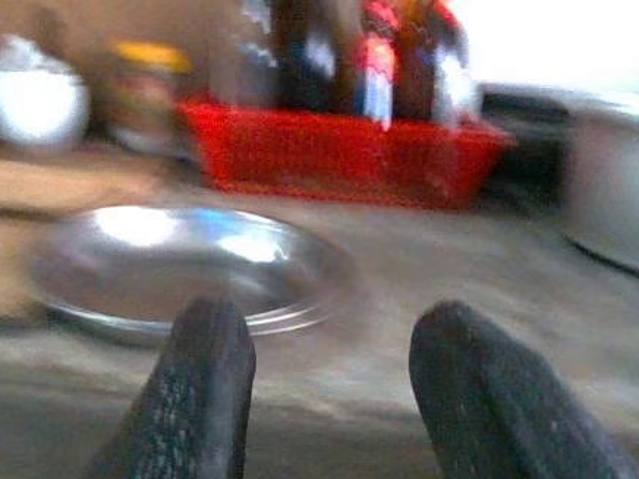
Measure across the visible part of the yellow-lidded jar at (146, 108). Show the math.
Actual size: about 11.8 cm
Opposite edges: (144, 151), (151, 43)
Size in the image = sqrt((151 - 144)^2 + (151 - 43)^2) = 108 px
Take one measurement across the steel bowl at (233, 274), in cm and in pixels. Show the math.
Actual size: about 17.4 cm
Opposite edges: (30, 274), (352, 274)
Size in the image = 352 - 30 = 322 px
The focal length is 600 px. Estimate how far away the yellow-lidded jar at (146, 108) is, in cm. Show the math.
Depth = focal length * actual size / size in the image = 600 * 11.8 / 108 = 65.6 cm
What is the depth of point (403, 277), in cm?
41.2
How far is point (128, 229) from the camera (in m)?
0.390
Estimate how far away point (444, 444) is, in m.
0.085
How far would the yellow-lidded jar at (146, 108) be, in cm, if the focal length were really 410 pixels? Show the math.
Depth = focal length * actual size / size in the image = 410 * 11.8 / 108 = 44.8 cm
